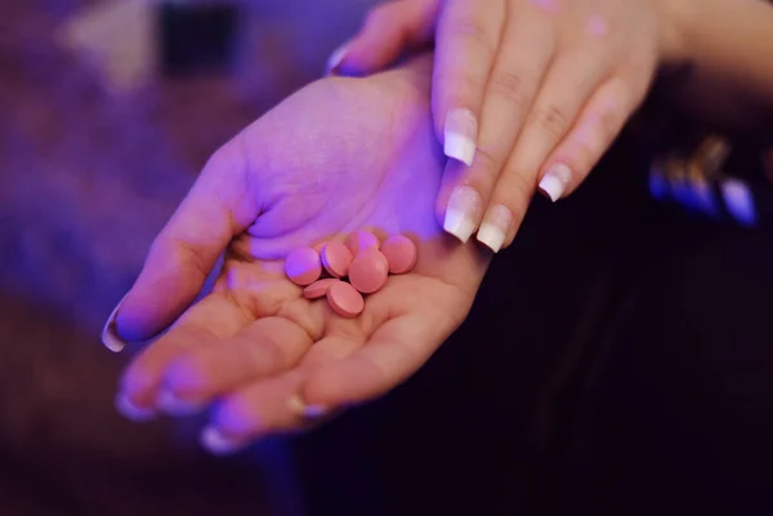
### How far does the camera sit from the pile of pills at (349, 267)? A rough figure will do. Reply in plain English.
It's 30 centimetres away.

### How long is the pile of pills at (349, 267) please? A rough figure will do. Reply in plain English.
I make the pile of pills at (349, 267) about 4 centimetres.

